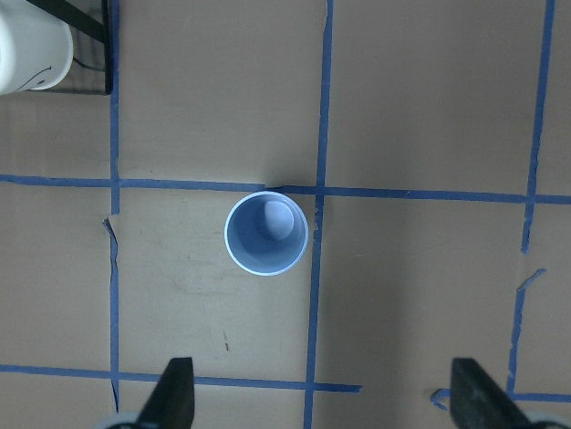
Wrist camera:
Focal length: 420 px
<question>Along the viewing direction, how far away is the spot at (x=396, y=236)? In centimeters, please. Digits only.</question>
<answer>49.5</answer>
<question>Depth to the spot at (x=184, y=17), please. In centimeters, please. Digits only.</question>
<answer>47.8</answer>
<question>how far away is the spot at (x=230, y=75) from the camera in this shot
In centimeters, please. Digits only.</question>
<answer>48.3</answer>
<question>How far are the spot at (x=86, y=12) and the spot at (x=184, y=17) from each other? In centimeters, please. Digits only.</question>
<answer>11.1</answer>
